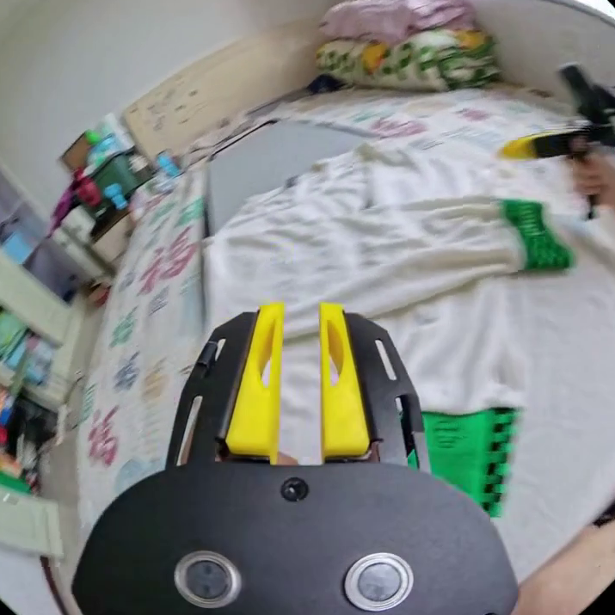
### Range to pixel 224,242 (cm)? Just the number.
66.6

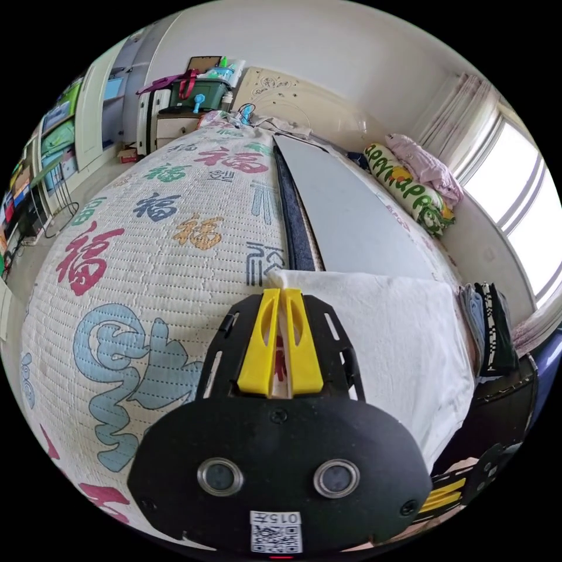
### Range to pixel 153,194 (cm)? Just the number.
31.8

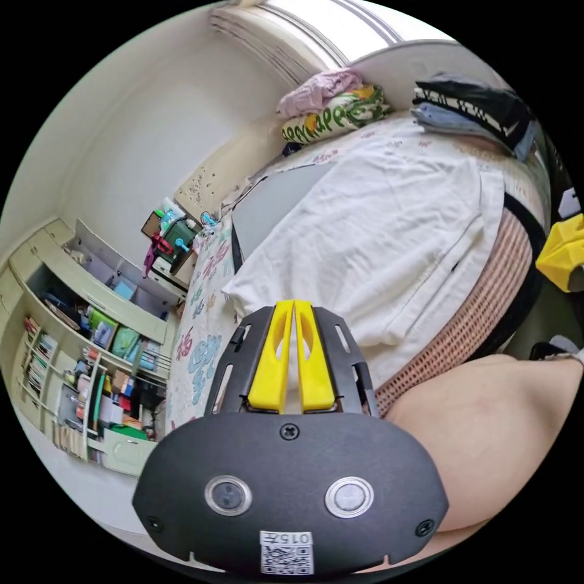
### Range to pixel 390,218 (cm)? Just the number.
30.9

